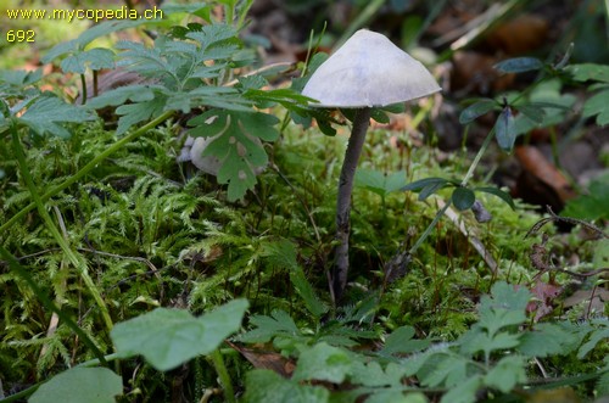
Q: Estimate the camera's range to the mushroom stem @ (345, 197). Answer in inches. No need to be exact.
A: Around 11 in.
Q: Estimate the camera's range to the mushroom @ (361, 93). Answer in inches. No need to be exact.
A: Around 9 in.
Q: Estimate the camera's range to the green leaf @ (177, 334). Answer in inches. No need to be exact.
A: Around 8 in.
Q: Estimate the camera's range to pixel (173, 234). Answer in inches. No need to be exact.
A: Around 11 in.
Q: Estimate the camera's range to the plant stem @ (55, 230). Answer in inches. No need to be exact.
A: Around 10 in.
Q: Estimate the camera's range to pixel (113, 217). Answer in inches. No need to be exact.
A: Around 11 in.
